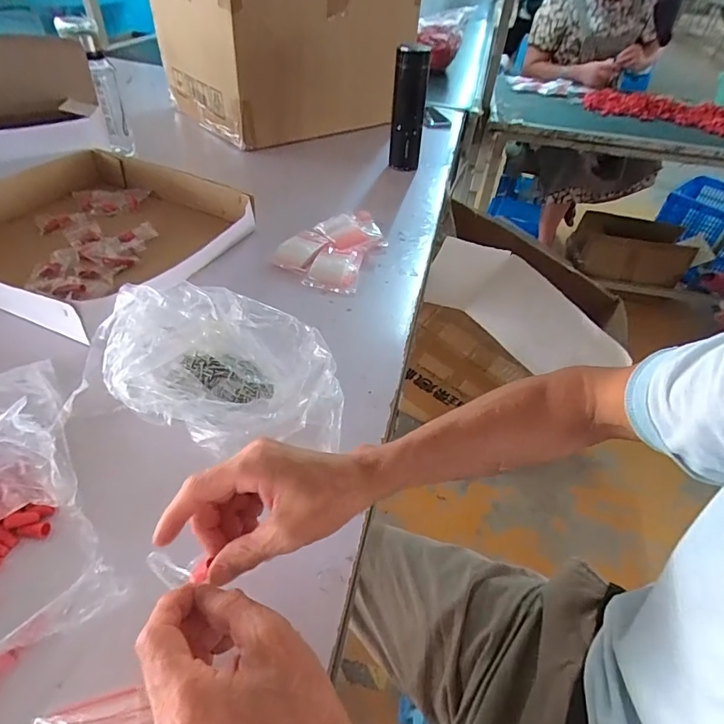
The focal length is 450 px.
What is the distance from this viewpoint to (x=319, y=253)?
67.5 cm

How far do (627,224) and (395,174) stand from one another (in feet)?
5.663

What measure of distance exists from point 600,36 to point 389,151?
1791mm

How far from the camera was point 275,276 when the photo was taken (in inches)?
25.72

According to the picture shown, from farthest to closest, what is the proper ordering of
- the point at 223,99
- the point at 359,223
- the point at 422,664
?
the point at 223,99 > the point at 359,223 > the point at 422,664

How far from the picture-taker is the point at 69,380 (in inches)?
19.74

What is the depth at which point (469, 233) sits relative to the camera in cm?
118.5

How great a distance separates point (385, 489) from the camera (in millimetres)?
328

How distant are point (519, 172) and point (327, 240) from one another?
6.456 ft

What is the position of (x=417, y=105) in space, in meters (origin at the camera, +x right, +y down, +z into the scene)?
(0.110, -0.511, 0.891)

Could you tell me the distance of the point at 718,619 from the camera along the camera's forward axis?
0.834 feet

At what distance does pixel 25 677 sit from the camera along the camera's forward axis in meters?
0.292

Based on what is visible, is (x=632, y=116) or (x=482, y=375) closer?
(x=482, y=375)

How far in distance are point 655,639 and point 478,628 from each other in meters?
0.204

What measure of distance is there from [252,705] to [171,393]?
10.74 inches

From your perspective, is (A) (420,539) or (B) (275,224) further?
(B) (275,224)

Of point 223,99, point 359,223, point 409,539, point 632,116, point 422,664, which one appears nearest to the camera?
point 422,664

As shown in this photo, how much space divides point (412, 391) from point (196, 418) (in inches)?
33.62

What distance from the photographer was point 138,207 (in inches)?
30.79

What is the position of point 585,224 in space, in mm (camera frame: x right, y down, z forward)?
(1059, -651, 2121)

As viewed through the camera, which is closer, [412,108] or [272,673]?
[272,673]

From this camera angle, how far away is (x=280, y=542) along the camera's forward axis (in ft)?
0.955

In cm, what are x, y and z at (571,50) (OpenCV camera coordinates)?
(94.1, -139.6, 200.5)
